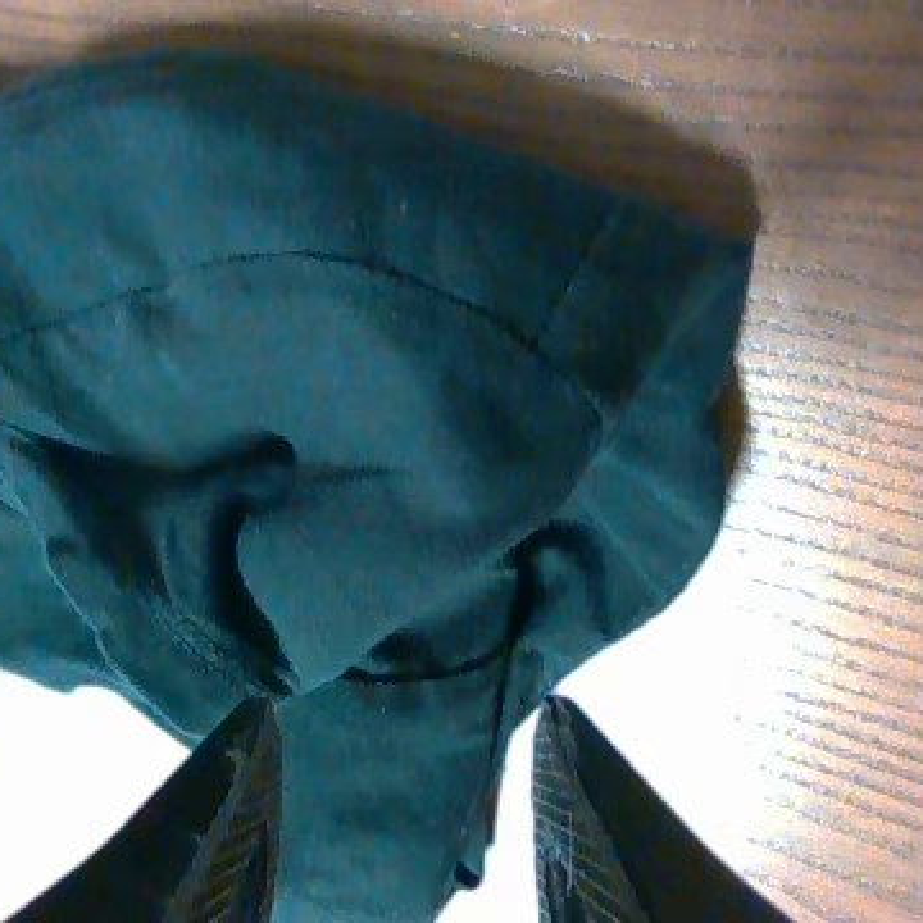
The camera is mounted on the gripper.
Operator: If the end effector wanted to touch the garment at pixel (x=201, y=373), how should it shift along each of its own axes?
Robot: 36 mm left, then 25 mm up, then 65 mm forward.
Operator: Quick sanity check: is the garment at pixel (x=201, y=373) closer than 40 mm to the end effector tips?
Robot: No.
